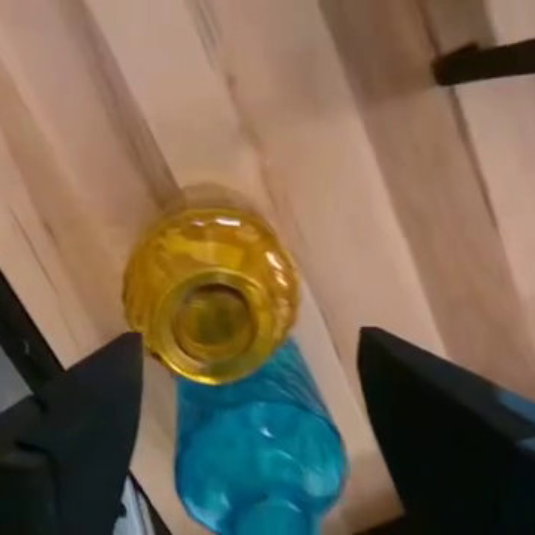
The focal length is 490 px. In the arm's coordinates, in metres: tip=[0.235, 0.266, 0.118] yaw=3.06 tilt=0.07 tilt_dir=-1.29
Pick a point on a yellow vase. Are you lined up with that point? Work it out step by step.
Yellow vase: pixel (210, 303)
Going straight down, the gripper lands at: (245, 300)
Offset right in the picture ≈ -0.010 m
Offset up in the picture ≈ -0.001 m
Picture right, in the arm's axes = (cos(yaw), sin(yaw)) = (cos(3.06), sin(3.06)) = (-0.997, 0.082)
Picture up, in the arm's axes = (-sin(yaw), cos(yaw)) = (-0.082, -0.997)
Move = offset right × picture right + offset up × picture up = -0.010 × (-0.997, 0.082) + (-0.001) × (-0.082, -0.997) = (0.010, 0.000) m
New position = tip + move = (0.235, 0.266) + (0.010, 0.000) = (0.245, 0.266) m
Length of the move = √(0.010² + 0.000²) = 0.010 m
Lined up (within 0.02 m)? 0.010 < 0.02, so yes
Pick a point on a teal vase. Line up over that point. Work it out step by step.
Teal vase: pixel (260, 437)
Going straight down, the gripper lands at: (245, 300)
Offset right in the picture ≈ 0.007 m
Offset up in the picture ≈ -0.048 m
Picture right, in the arm's axes = (cos(yaw), sin(yaw)) = (cos(3.06), sin(3.06)) = (-0.997, 0.082)
Picture up, in the arm's axes = (-sin(yaw), cos(yaw)) = (-0.082, -0.997)
Move = offset right × picture right + offset up × picture up = 0.007 × (-0.997, 0.082) + (-0.048) × (-0.082, -0.997) = (-0.003, 0.048) m
New position = tip + move = (0.235, 0.266) + (-0.003, 0.048) = (0.232, 0.314) m
Length of the move = √((-0.003)² + 0.048²) = 0.048 m
Lined up to begin with (within 0.02 m)? 0.048 ≥ 0.02, so no
